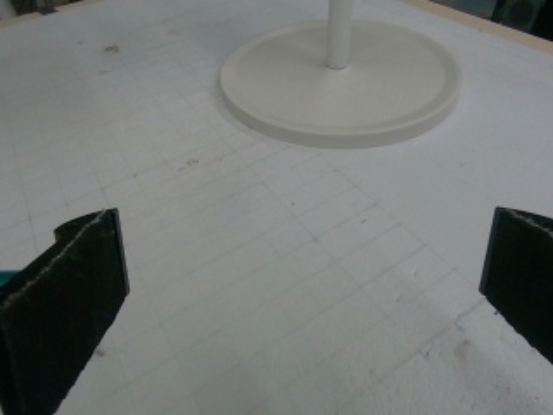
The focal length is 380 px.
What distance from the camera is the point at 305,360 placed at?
16.9 centimetres

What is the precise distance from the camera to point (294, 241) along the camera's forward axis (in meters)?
0.217

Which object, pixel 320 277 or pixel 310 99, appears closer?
pixel 320 277

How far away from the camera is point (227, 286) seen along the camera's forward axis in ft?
0.649

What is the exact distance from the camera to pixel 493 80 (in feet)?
1.084

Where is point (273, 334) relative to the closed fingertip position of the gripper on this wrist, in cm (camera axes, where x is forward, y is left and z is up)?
(6.6, 0.6, -5.4)

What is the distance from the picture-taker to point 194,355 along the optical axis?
17.3 centimetres

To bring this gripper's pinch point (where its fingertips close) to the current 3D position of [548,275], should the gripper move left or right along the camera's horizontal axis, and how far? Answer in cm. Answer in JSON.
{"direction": "right", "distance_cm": 4.7}

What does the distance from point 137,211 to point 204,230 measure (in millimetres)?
50

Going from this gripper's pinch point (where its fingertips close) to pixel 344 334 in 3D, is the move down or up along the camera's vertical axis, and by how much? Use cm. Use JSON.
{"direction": "down", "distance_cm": 5.3}

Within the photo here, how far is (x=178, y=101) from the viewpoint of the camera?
1.082ft

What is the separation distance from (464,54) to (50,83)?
1.332ft

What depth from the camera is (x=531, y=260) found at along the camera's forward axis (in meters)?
0.075

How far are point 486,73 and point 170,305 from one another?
33.0cm

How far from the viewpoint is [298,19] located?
445 mm

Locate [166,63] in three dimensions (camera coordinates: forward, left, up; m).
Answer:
(0.383, 0.113, 0.149)

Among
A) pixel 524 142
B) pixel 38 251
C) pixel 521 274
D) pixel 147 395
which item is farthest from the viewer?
pixel 524 142

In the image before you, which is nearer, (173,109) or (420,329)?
(420,329)

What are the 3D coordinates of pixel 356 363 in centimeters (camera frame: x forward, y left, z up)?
(16.8, -3.6, -7.0)

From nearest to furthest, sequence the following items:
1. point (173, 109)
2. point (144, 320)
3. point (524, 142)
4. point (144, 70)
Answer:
point (144, 320) → point (524, 142) → point (173, 109) → point (144, 70)

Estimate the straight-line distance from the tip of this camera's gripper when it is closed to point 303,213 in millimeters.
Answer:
120

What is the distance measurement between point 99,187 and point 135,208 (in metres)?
0.038

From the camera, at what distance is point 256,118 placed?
28.8 cm

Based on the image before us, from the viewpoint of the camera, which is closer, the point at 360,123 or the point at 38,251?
the point at 38,251

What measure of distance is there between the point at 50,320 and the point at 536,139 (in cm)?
31.3

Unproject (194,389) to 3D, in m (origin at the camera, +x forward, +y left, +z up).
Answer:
(0.162, 0.036, -0.080)

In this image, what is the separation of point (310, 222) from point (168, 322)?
0.098 metres
